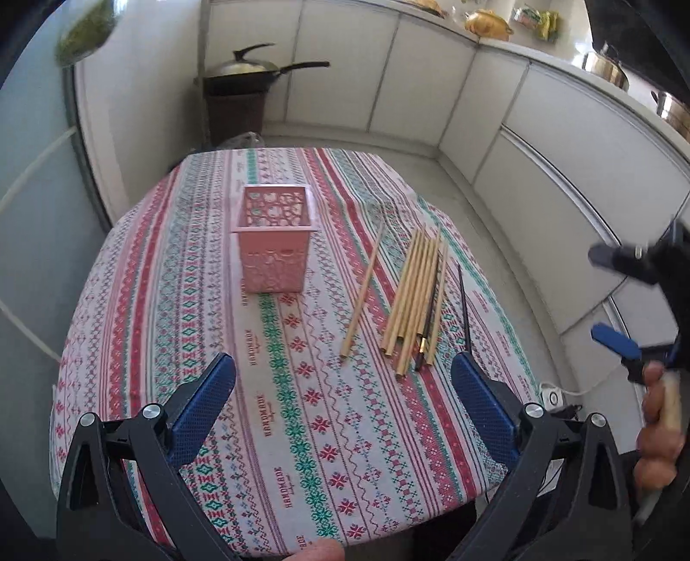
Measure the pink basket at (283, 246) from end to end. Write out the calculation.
Actual size ~ 12.0 cm
Endpoints: (274, 184), (274, 291)
Size in the image = 291 - 184 = 107 px
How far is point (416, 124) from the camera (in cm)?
115.4
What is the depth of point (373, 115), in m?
1.102
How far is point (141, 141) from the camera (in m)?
0.509
